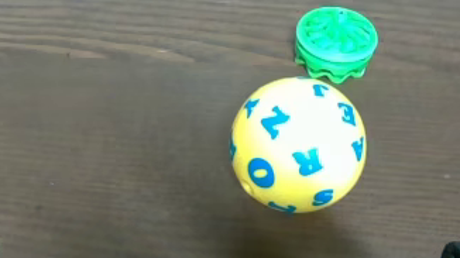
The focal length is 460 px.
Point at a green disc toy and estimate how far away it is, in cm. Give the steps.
Location: (333, 41)
Opposite edges: (296, 33), (372, 54)
Size in pixels = √((372 − 296)² + (54 − 33)²) = 79 px
True size ≈ 4.9 cm
Distance = focal length × true size / size in pixels = 460 × 4.9 / 79 = 28.5 cm
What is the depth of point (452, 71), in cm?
30.4
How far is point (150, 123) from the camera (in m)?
0.280
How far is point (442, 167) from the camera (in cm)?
25.5
